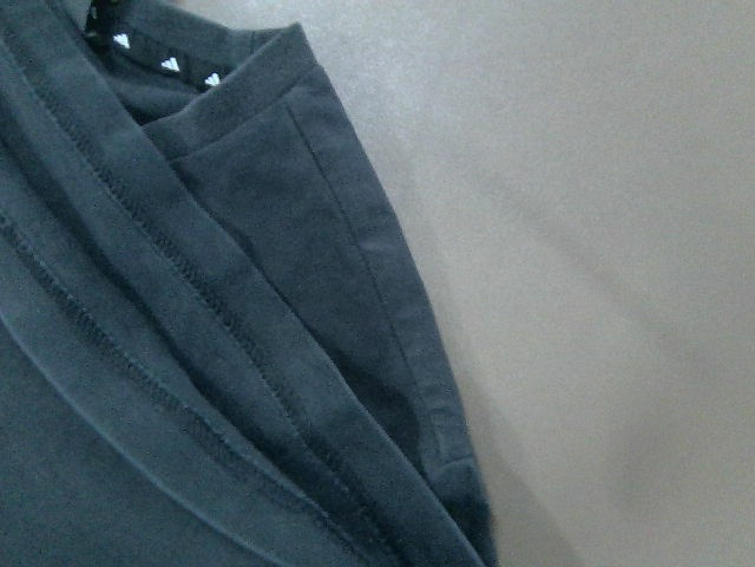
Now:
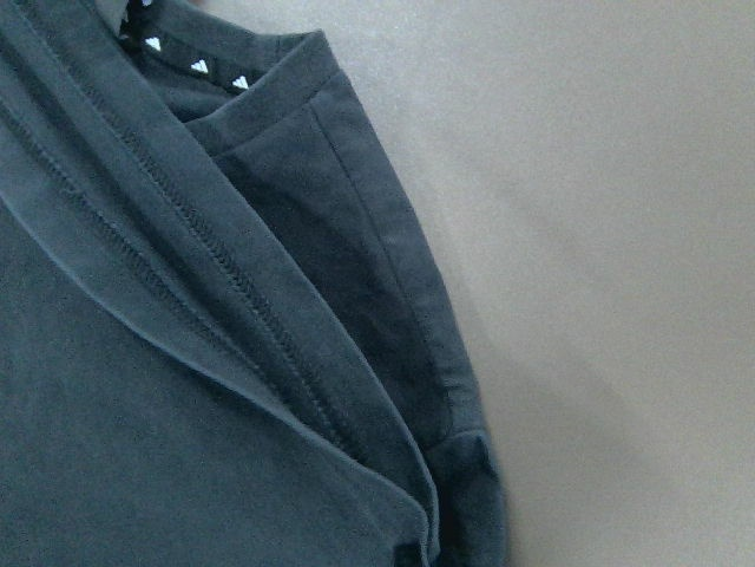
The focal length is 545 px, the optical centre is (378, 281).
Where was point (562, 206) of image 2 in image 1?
[599, 228]
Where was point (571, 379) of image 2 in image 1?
[613, 423]
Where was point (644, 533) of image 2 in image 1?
out of view
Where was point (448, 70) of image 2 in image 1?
[472, 81]
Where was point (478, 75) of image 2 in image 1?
[504, 86]
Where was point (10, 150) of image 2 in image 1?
out of view
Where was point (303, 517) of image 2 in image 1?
out of view
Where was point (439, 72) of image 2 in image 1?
[462, 83]
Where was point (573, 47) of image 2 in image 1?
[609, 58]
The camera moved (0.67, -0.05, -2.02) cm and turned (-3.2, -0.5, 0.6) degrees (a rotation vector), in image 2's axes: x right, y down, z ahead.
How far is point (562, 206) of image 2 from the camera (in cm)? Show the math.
Same point in image 1: (599, 228)
Lens distortion: small
Without the rotation = (599, 228) rotated by (3.2, 0.5, -0.6) degrees = (605, 194)
Parallax in x = 605 − 562 = 43 px
Pixels from centre = 605 − 378 = 227 px
Depth = (focal length × move right − pixels from centre × move ahead) ÷ parallax = (545 × 0.67 − 227 × (-2.02)) ÷ 43 = (365.15 − (-458.54)) ÷ 43 = 823.69 ÷ 43 = 19.2 cm
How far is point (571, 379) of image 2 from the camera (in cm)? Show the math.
Same point in image 1: (613, 423)
Lens distortion: small
Without the rotation = (613, 423) rotated by (3.2, 0.5, -0.6) degrees = (617, 389)
Parallax in x = 617 − 571 = 46 px
Pixels from centre = 617 − 378 = 239 px
Depth = (focal length × move right − pixels from centre × move ahead) ÷ parallax = (545 × 0.67 − 239 × (-2.02)) ÷ 46 = (365.15 − (-482.78)) ÷ 46 = 847.93 ÷ 46 = 18.4 cm
